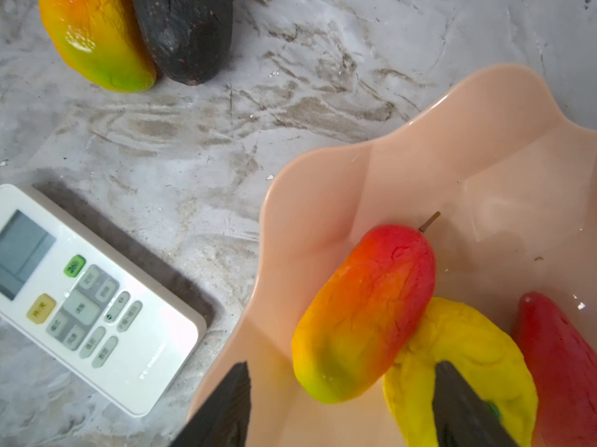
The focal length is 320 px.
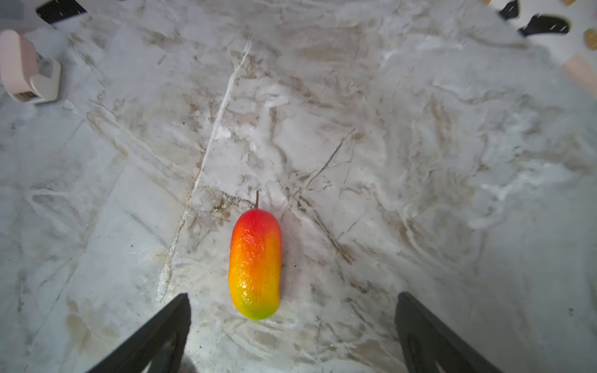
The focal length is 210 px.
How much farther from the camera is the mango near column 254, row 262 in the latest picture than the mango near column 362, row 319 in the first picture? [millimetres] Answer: 30
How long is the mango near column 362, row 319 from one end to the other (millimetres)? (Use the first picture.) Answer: 77
